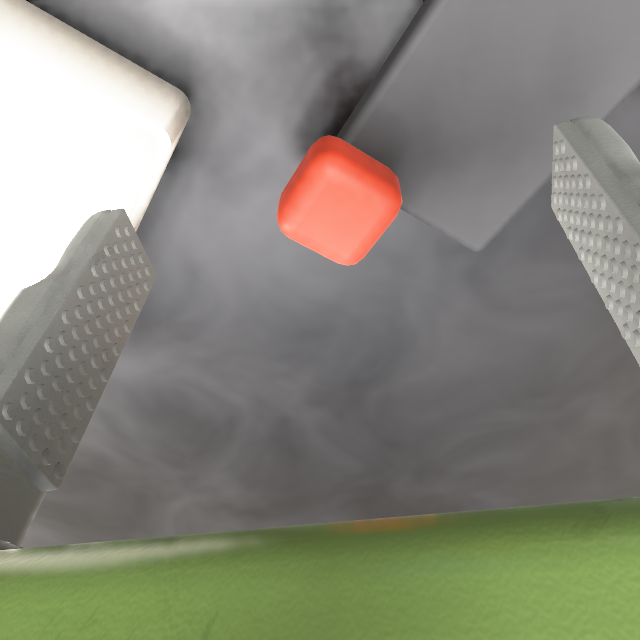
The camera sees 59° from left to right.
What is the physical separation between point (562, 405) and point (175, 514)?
0.208 meters

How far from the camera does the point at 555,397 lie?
0.811 ft

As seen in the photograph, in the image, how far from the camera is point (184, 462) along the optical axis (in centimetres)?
28.3

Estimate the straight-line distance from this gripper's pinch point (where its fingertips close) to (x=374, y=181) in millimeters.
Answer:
13

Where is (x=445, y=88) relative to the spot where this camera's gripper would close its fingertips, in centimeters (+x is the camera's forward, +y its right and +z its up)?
(0.9, 3.0, 3.4)

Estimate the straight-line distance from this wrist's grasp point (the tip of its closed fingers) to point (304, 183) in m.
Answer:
0.010

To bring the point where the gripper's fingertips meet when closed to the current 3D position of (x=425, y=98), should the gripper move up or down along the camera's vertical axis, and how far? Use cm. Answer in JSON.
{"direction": "up", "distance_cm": 3.2}

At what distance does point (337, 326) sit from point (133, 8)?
0.125 meters

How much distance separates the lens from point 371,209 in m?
0.147

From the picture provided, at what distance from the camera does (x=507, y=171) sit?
16.7cm

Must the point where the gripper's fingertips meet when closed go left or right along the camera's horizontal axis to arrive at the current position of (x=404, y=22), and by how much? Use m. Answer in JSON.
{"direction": "right", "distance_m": 0.019}

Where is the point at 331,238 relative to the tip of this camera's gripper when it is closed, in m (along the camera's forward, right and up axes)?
(0.010, 0.000, -0.006)

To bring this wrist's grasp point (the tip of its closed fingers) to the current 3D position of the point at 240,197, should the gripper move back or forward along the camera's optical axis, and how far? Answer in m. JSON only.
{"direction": "forward", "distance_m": 0.044}

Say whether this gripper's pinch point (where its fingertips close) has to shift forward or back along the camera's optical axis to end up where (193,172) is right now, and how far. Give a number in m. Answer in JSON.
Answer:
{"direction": "forward", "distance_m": 0.039}

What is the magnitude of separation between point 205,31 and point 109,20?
0.085ft

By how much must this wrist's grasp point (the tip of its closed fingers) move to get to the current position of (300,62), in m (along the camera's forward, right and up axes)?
(0.017, -0.009, 0.044)

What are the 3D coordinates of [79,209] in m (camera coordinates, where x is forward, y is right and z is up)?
(0.187, -0.079, 0.036)

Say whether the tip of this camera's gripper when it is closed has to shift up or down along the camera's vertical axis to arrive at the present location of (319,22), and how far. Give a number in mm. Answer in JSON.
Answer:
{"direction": "up", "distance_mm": 52}

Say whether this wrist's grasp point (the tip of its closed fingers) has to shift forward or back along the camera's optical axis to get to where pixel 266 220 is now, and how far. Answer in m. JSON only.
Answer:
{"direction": "forward", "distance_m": 0.050}

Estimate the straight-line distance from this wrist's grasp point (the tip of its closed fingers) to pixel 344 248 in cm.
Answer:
1.5
